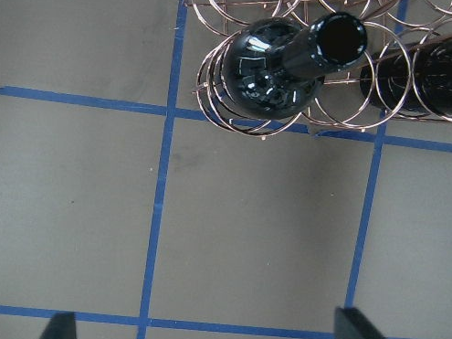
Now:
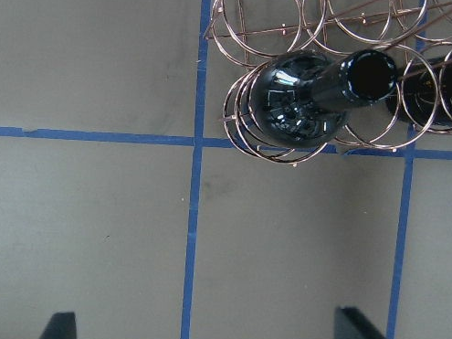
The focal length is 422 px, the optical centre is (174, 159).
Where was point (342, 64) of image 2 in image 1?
[312, 26]
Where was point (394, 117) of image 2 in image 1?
[367, 99]
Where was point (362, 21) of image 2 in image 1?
[344, 1]
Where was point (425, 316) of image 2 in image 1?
[380, 299]
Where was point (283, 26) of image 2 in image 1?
[264, 0]
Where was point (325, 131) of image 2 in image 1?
[294, 102]
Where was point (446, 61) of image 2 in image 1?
[421, 44]
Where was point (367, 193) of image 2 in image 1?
[335, 175]
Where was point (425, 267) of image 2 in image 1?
[385, 251]
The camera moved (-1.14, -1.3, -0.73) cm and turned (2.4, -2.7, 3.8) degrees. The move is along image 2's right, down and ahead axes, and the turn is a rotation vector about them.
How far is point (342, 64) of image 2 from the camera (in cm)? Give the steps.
In image 1: (312, 26)
Lens distortion: small
Corrected for the turn = (312, 26) rotated by (-2.4, 2.7, -3.8) degrees = (324, 34)
Shift in y = 34 - 64 = -30 px
Pixels from centre = 34 - 159 = -125 px
Depth = (focal length * move down - pixels from centre * move ahead) / shift = (422 * (-1.3) - (-125) * (-0.73)) / (-30) = (-548.6 - 91.25) / (-30) = -639.85 / (-30) = 21.3 cm
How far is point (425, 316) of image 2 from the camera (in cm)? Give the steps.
In image 1: (380, 299)
Lens distortion: small
Corrected for the turn = (380, 299) rotated by (-2.4, 2.7, -3.8) degrees = (418, 307)
Shift in y = 307 - 316 = -9 px, too small to triangulate
Depth ~ 48.6 cm
